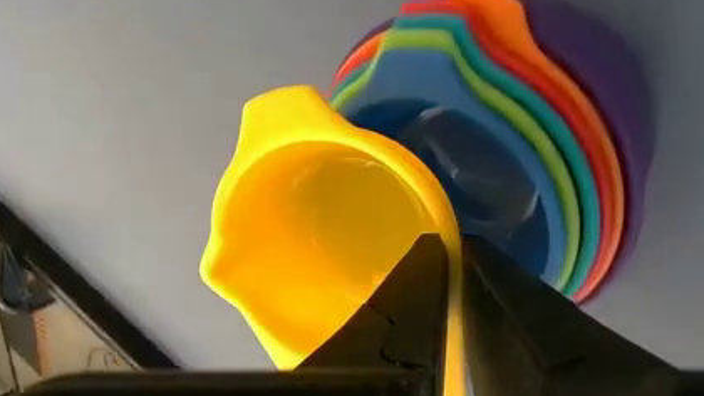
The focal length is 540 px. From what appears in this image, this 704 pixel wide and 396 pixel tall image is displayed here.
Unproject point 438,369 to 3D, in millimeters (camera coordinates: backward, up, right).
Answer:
(-64, -20, 10)

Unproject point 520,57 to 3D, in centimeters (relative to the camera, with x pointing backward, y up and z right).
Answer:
(-10.2, 2.7, 3.3)

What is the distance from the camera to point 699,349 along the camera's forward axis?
0.548 ft

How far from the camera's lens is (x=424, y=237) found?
0.340ft

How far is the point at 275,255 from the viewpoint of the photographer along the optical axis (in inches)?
4.87

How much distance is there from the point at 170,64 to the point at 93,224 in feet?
0.600

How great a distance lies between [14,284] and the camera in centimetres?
48.0

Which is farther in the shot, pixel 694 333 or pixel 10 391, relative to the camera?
pixel 10 391

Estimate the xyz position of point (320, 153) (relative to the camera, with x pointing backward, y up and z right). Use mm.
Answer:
(-113, 9, -6)

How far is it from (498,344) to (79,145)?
0.347 meters

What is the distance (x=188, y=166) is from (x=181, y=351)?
0.571 ft

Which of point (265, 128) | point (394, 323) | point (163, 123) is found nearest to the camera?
point (394, 323)

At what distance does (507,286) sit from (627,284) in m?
0.115

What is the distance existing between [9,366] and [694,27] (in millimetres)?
5239

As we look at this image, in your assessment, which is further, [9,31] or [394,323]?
[9,31]

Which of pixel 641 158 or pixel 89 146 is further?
pixel 89 146

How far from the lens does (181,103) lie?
274mm

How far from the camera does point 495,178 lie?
10.9 centimetres

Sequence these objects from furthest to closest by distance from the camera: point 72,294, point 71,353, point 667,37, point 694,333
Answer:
point 71,353
point 72,294
point 694,333
point 667,37

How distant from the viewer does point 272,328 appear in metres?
0.120

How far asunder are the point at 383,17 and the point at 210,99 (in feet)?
0.360

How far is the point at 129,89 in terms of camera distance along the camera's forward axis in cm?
29.6

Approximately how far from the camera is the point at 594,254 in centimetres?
10.9
